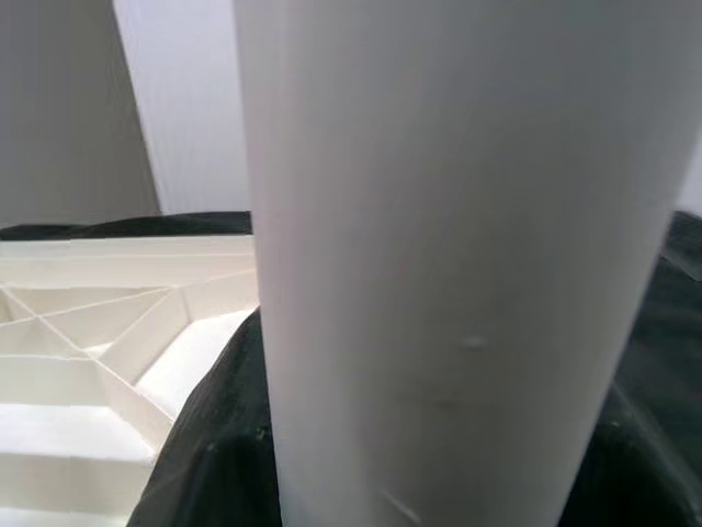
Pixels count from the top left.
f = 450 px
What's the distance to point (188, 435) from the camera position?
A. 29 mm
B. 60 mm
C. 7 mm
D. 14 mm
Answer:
B.
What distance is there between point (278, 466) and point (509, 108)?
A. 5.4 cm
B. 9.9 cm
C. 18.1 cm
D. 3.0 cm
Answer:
A.
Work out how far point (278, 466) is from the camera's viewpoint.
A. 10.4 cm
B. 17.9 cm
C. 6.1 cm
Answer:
C.
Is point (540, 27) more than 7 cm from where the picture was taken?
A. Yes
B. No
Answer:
B.
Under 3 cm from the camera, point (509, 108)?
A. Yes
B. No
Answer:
B.
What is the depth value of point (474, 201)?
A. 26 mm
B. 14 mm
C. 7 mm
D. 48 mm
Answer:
D.
